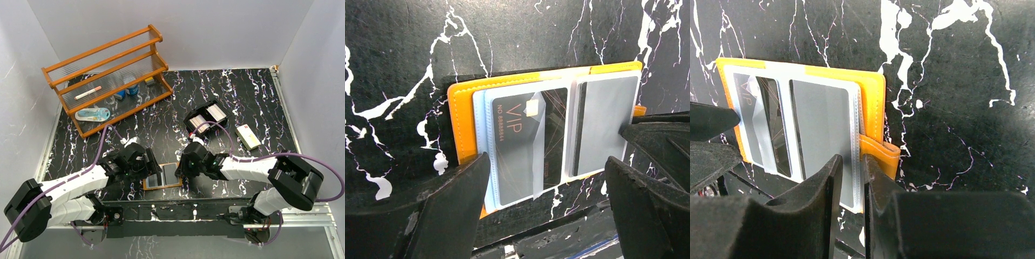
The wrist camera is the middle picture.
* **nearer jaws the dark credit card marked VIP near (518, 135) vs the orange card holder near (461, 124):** The dark credit card marked VIP
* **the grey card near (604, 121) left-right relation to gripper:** Right
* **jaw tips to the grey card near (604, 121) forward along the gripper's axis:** 4.8 centimetres
